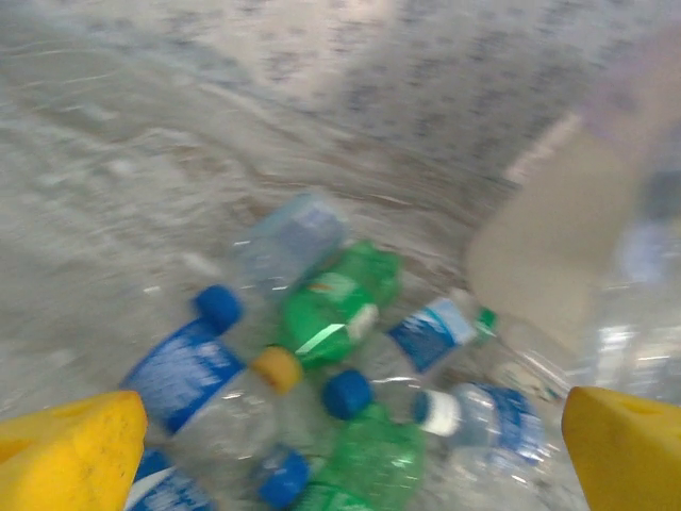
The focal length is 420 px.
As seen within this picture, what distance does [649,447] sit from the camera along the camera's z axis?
0.067m

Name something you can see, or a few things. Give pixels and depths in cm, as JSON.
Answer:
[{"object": "green bottle", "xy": [335, 314], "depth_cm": 29.0}]

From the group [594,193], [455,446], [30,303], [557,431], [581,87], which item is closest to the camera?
[30,303]

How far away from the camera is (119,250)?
0.306m

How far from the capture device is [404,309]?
413mm

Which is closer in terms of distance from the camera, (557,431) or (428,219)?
(557,431)

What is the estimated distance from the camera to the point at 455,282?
0.478m

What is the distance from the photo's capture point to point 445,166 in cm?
64.0

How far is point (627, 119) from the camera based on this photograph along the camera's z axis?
13.18 inches

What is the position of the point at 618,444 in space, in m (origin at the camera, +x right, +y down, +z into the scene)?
(0.049, 0.034, 0.075)

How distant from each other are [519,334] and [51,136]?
18.14 inches

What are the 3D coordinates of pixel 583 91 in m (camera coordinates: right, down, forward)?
(0.353, -0.245, 0.614)

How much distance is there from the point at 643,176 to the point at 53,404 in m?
0.428

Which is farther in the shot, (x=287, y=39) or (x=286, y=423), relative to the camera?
(x=287, y=39)

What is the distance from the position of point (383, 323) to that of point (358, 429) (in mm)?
135

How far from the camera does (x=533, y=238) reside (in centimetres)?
40.9

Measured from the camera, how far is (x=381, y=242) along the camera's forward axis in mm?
458

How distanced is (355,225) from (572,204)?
21.0 cm
